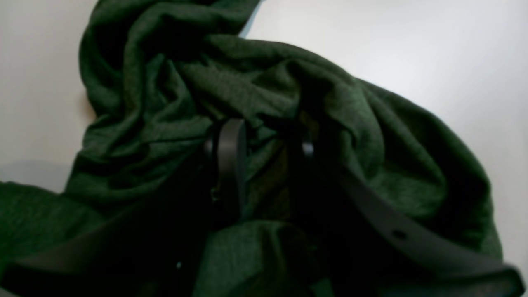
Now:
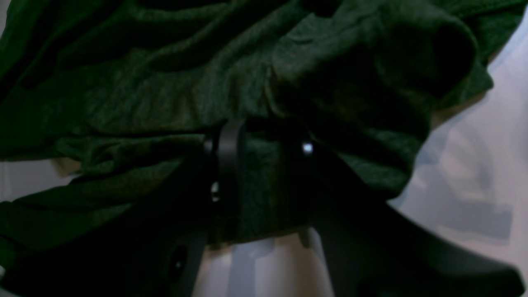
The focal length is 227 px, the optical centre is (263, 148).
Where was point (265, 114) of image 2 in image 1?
moved
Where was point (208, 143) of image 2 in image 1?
on the gripper
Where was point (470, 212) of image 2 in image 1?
out of view
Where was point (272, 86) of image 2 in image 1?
moved
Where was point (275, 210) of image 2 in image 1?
moved
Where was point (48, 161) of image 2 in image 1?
out of view
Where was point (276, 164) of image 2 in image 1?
moved
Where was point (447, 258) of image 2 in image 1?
on the gripper
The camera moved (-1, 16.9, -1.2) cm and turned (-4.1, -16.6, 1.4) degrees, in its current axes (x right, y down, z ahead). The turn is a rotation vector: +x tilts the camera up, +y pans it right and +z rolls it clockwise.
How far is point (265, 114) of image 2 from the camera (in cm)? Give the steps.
In image 1: it moved, so can't triangulate
Depth by eye ≈ 10.9 cm
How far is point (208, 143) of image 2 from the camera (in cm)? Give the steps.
In image 1: it moves with the camera, so can't triangulate
Depth by eye ≈ 8.8 cm
